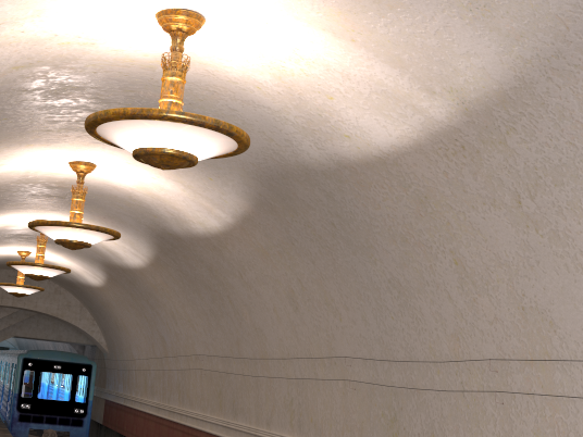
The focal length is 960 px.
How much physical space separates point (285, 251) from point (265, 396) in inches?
121

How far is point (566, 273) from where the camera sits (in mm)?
6018

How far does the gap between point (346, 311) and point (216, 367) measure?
18.3 feet

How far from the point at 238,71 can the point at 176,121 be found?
1479 mm

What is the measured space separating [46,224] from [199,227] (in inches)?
85.5

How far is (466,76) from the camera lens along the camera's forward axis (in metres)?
5.51

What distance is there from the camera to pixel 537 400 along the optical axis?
262 inches

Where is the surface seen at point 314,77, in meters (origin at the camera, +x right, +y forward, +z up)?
(0.15, 6.45, 0.93)

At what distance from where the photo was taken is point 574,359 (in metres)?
6.20

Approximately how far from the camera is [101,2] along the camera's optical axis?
568 centimetres

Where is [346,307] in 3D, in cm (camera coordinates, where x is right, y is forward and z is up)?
(52, 930, -85)

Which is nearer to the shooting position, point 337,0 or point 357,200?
point 337,0

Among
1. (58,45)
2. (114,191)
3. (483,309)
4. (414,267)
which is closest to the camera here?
(58,45)

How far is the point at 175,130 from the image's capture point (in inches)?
217

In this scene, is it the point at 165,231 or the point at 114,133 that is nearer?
the point at 114,133

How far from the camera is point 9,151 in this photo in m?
9.51

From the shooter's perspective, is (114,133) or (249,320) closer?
(114,133)

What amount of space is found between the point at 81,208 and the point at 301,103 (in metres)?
4.20

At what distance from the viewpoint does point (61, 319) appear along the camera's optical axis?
24167 millimetres

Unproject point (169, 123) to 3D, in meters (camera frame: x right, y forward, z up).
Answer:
(-0.69, 5.44, 0.54)

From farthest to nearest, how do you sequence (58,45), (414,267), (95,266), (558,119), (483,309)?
(95,266) → (414,267) → (483,309) → (58,45) → (558,119)

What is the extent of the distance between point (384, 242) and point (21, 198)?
651 centimetres

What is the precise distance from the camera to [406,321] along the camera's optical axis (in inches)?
324
